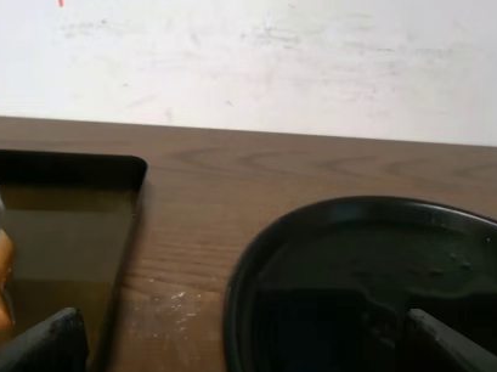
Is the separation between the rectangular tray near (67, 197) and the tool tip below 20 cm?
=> no
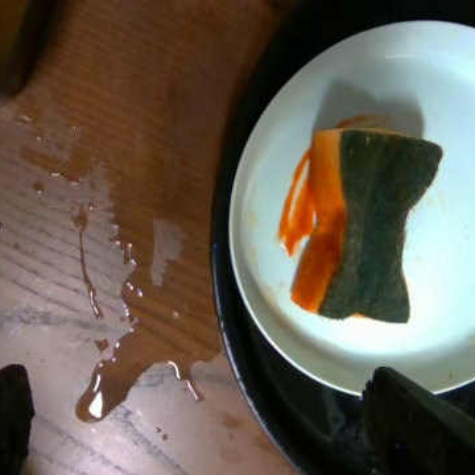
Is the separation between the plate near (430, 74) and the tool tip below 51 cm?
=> yes
